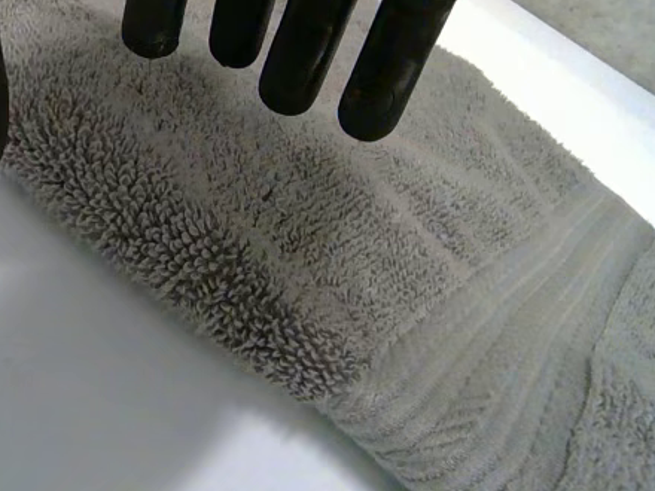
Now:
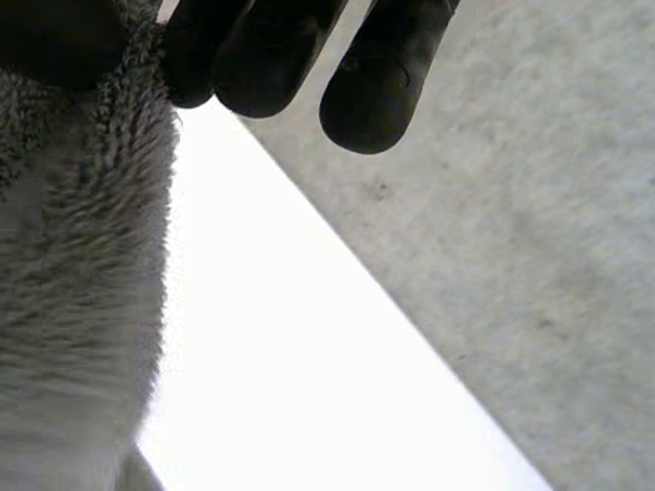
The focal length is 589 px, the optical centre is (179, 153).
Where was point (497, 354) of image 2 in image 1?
out of view
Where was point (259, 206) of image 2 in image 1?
[484, 7]
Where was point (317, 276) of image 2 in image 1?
[564, 64]
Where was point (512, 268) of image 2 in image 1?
out of view
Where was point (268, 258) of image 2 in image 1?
[514, 47]
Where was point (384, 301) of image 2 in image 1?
[636, 88]
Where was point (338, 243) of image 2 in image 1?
[568, 40]
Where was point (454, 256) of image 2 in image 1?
out of view
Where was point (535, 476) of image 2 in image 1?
out of view
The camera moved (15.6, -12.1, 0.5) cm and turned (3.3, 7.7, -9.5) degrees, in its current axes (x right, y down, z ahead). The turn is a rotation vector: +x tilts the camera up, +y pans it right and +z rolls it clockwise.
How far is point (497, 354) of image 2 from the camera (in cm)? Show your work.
Same point in image 1: out of view, so can't triangulate
Depth by eye: about 59.4 cm
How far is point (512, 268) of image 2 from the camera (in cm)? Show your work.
Same point in image 1: out of view, so can't triangulate
Depth by eye: about 57.8 cm
